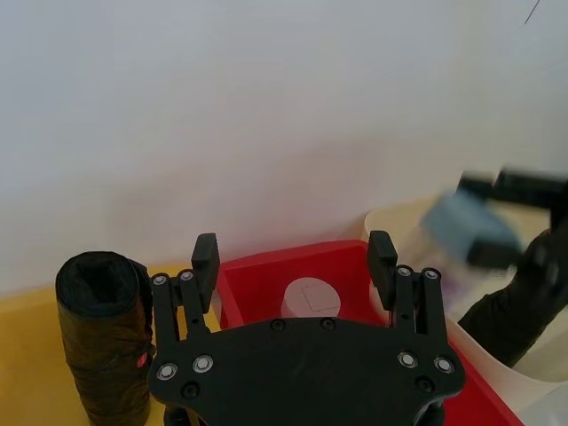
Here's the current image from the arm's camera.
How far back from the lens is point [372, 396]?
about 9.4 cm
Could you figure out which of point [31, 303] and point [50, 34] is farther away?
point [31, 303]
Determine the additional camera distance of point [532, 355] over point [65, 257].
about 10.2 cm
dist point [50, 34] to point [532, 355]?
about 53.5 cm
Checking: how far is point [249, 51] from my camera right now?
about 27.9 cm
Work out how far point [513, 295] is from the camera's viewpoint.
about 31.5 cm
